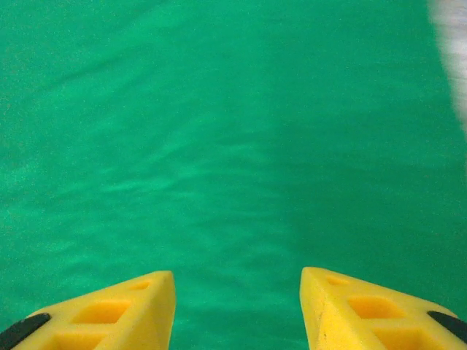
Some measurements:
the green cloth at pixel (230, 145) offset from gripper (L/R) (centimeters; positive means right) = -0.3
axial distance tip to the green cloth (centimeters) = 12.2
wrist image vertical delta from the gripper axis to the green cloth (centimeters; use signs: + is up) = 0.5
